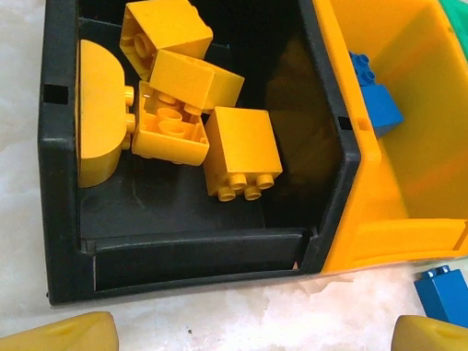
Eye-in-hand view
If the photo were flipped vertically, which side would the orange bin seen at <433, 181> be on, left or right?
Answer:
right
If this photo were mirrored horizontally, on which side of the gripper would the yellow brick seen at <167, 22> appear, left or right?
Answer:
right
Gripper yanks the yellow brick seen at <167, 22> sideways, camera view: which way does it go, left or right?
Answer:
right
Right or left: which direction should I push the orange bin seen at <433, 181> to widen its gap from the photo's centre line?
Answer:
right
